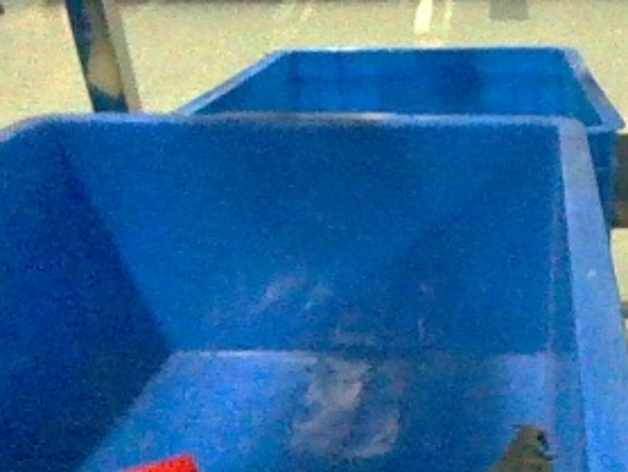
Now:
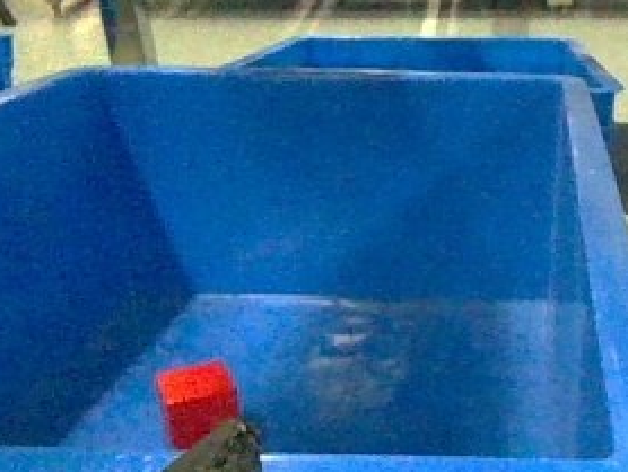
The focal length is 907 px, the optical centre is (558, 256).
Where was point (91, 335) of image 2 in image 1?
[59, 408]
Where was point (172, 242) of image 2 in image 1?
[146, 299]
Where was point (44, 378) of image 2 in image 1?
[6, 465]
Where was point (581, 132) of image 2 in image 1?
[579, 206]
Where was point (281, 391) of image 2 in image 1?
out of view
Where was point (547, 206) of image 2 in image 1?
[545, 257]
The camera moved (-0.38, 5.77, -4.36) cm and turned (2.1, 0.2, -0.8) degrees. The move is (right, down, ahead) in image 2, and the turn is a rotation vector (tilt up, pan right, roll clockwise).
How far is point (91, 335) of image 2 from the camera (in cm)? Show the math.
In image 1: (59, 408)
Lens distortion: too large to triangulate
Depth by eye ≈ 59.5 cm
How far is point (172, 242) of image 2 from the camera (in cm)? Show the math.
In image 1: (146, 299)
Lens distortion: small
With the camera's turn undone = (146, 299) rotated by (-2.1, -0.2, 0.8) degrees = (140, 327)
Parallax in y = 327 - 242 = 85 px
Pixels from centre = 327 - 256 = 71 px
Depth = (focal length · move down - pixels from centre · move ahead) / parallax = (907 · 5.77 - 71 · (-4.36)) / 85 = (5233.39 - (-309.56)) / 85 = 5542.95 / 85 = 65.2 cm
